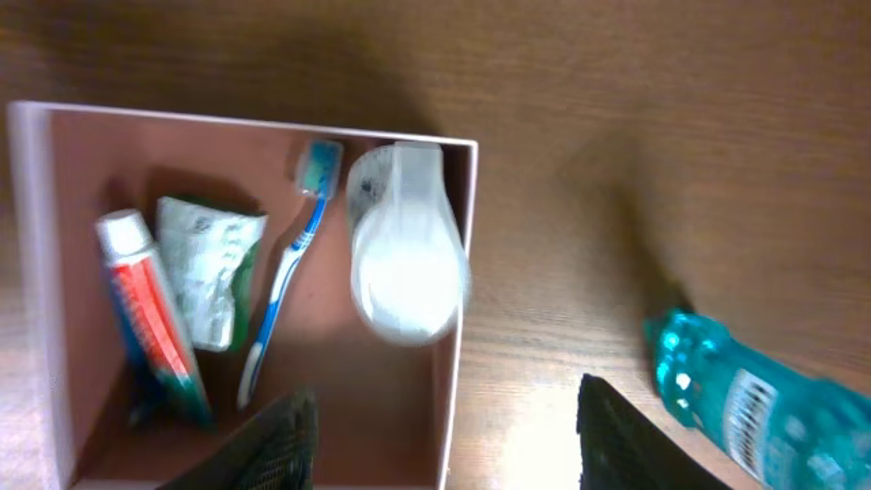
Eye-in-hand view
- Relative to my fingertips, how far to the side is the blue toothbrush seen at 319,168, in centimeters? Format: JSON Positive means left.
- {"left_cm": 7.0}
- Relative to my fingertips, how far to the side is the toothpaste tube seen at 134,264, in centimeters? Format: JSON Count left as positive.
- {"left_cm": 15.1}
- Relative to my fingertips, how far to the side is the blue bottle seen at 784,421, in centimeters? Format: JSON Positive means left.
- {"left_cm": -17.8}
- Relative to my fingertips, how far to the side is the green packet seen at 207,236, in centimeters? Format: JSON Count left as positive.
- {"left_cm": 12.9}
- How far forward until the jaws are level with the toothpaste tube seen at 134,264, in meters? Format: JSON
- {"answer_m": 0.125}
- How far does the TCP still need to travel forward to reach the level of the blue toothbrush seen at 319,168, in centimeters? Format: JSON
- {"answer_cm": 19.5}
